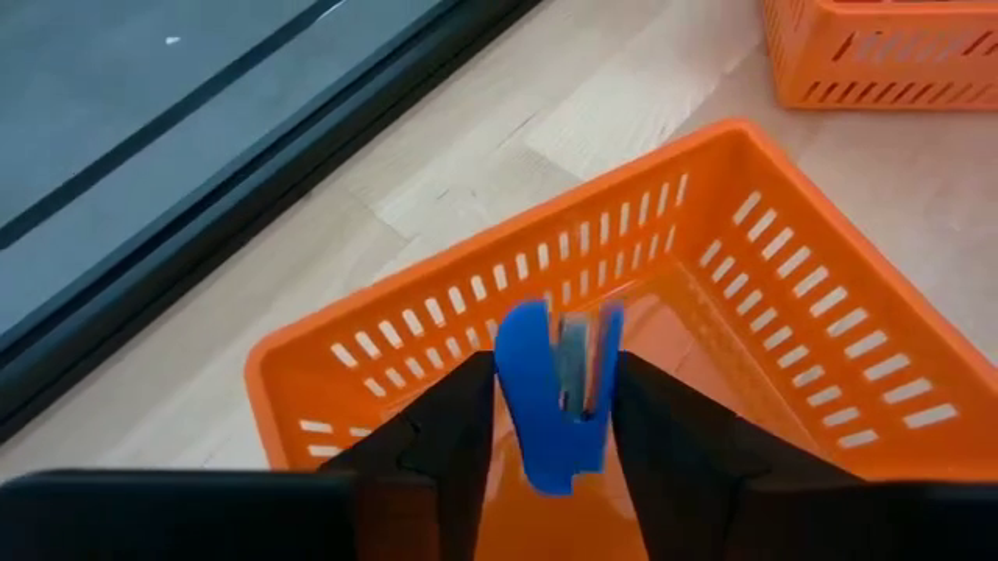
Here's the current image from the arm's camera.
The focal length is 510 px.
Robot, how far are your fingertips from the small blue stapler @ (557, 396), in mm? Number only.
12
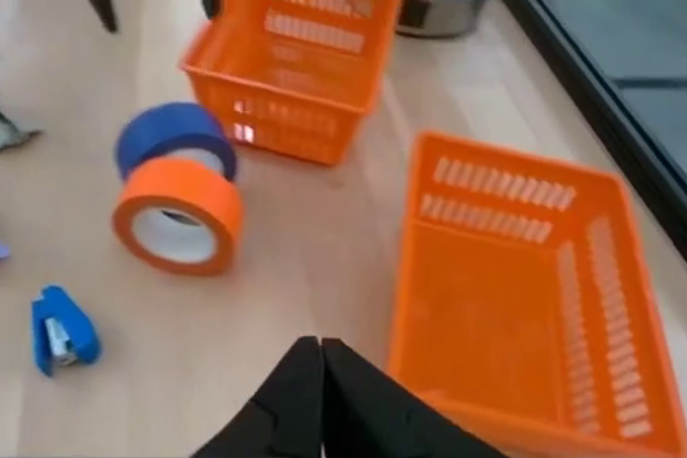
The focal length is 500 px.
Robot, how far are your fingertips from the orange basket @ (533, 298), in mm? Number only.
218
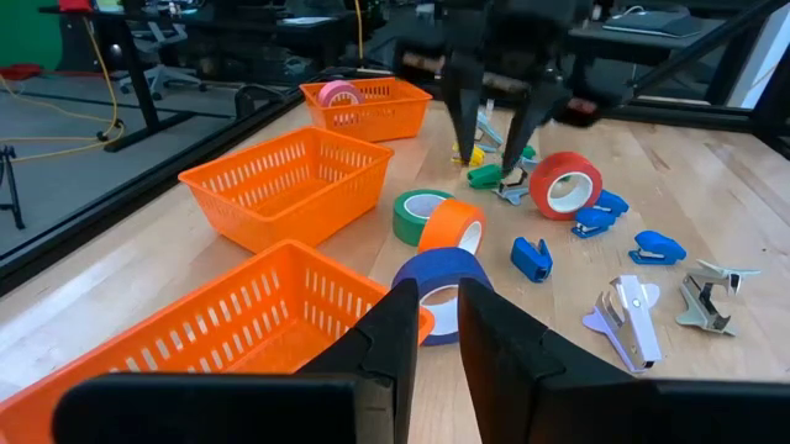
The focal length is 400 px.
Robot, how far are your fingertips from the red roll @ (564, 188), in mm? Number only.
295
